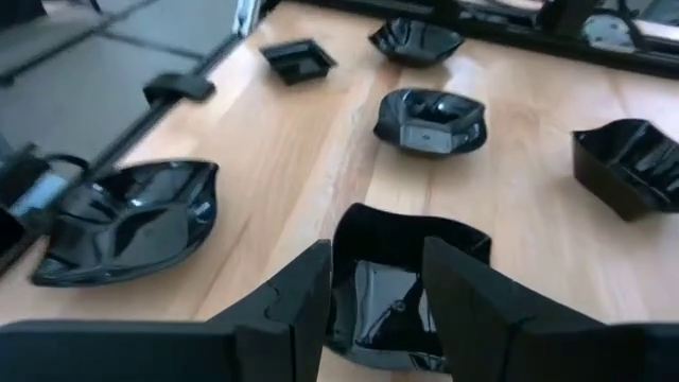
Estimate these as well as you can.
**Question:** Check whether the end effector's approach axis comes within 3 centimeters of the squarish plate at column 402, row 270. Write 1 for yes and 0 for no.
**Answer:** 0

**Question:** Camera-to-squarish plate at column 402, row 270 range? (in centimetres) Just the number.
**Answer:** 20.7

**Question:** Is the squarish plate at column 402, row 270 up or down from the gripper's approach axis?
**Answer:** down

